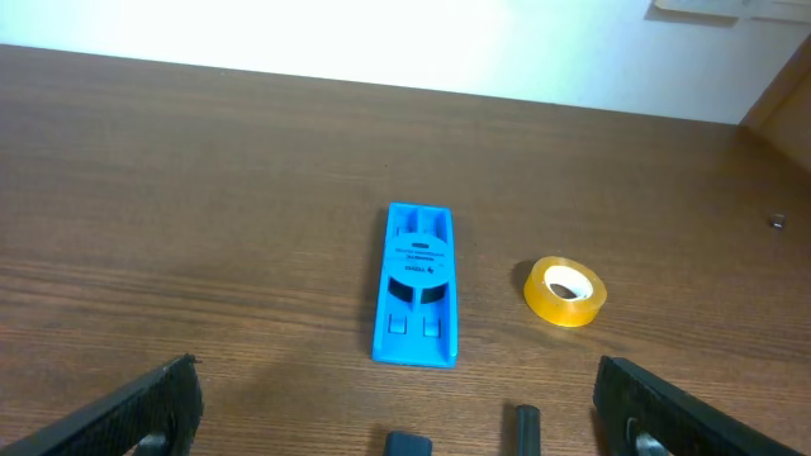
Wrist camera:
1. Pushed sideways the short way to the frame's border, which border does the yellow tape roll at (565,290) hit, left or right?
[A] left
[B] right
[B] right
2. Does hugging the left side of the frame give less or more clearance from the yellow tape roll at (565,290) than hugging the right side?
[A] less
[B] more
[B] more
